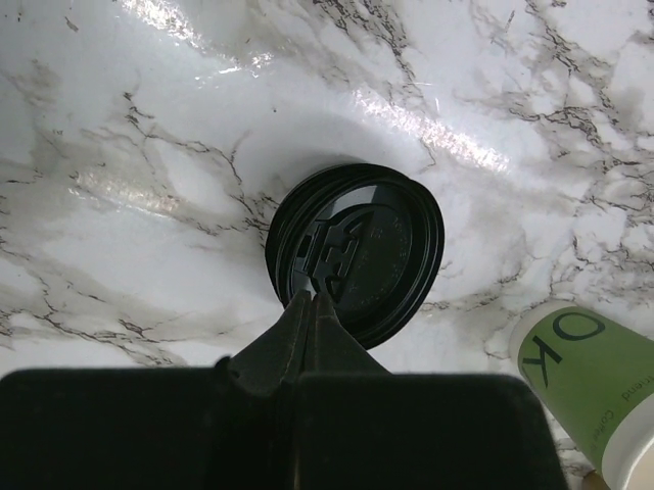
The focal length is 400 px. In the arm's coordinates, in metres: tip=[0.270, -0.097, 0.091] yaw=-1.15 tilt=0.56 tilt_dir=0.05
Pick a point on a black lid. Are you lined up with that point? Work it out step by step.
Black lid: pixel (358, 235)
Going straight down, the gripper lands at: (297, 263)
Gap right in the image ≈ 0.031 m
Gap up in the image ≈ 0.009 m
Image right, in the arm's axes = (cos(yaw), sin(yaw)) = (cos(-1.15), sin(-1.15)) = (0.408, -0.913)
Image up, in the arm's axes = (-sin(yaw), cos(yaw)) = (0.913, 0.408)
Move = gap right * image right + gap up * image up = 0.031 * (0.408, -0.913) + 0.009 * (0.913, 0.408) = (0.021, -0.025) m
New position = tip + move = (0.270, -0.097) + (0.021, -0.025) = (0.291, -0.122) m
Distance to move = sqrt(0.021^2 + (-0.025)^2) = 0.033 m
Lined up (within 0.02 m)? 0.033 >= 0.02, so no
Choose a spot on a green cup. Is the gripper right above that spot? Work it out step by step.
Green cup: pixel (589, 366)
Going straight down, the gripper lands at: (297, 263)
Gap right in the image ≈ 0.157 m
Gap up in the image ≈ -0.068 m
Image right, in the arm's axes = (cos(yaw), sin(yaw)) = (cos(-1.15), sin(-1.15)) = (0.408, -0.913)
Image up, in the arm's axes = (-sin(yaw), cos(yaw)) = (0.913, 0.408)
Move = gap right * image right + gap up * image up = 0.157 * (0.408, -0.913) + (-0.068) * (0.913, 0.408) = (0.002, -0.171) m
New position = tip + move = (0.270, -0.097) + (0.002, -0.171) = (0.272, -0.268) m
Distance to move = sqrt(0.002^2 + (-0.171)^2) = 0.171 m
Lined up (within 0.02 m)? 0.171 >= 0.02, so no
